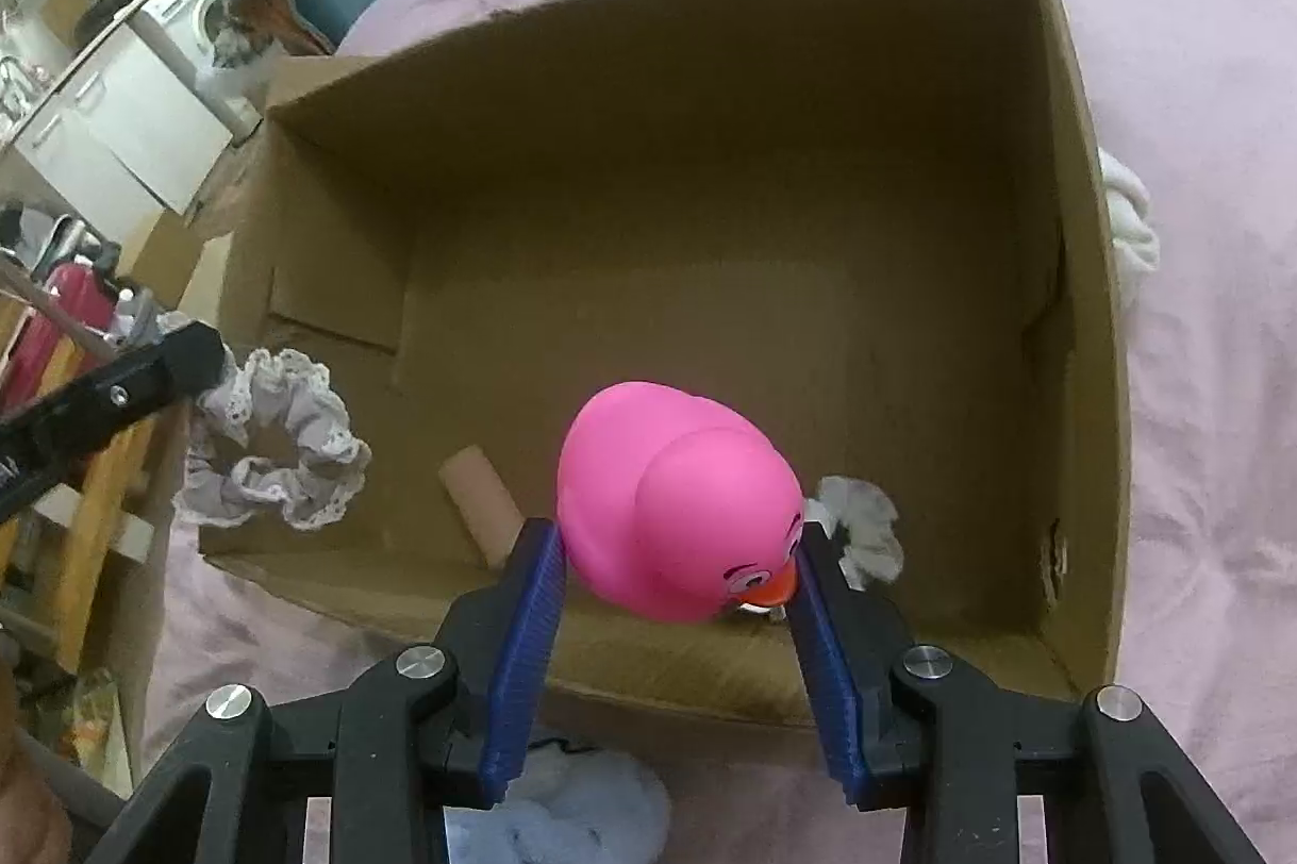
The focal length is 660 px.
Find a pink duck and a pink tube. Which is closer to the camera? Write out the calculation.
Pink duck: pixel (682, 505), depth ≈ 10.0 cm
Pink tube: pixel (480, 495), depth ≈ 25.7 cm
Comparison: 10.0 < 25.7
Closer to the camera: pink duck
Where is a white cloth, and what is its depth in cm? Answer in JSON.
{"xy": [1131, 234], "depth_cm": 20.0}
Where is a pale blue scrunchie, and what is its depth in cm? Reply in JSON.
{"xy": [554, 846], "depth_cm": 13.4}
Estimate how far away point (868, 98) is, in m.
0.201
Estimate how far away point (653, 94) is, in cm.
21.3
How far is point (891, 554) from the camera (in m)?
0.197
